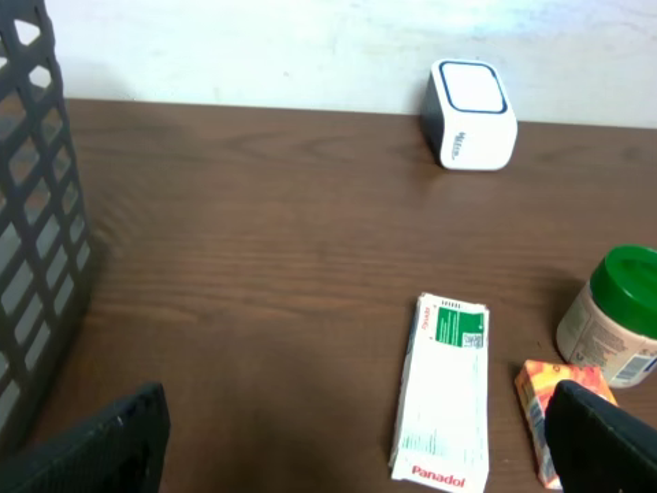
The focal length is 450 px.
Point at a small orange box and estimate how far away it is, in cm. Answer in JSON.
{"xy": [541, 375], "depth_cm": 28.6}
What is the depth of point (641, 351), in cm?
28.1
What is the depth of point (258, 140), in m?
0.526
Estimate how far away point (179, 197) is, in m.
0.430
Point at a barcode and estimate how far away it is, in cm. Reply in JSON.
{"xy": [638, 362], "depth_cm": 28.8}
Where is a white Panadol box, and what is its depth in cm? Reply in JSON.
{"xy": [441, 436], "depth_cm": 25.5}
